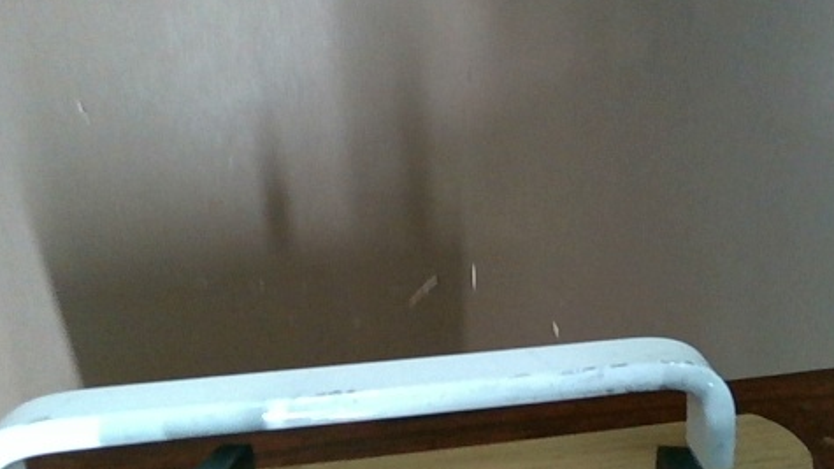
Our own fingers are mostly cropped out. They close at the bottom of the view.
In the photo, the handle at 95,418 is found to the left of the gripper.
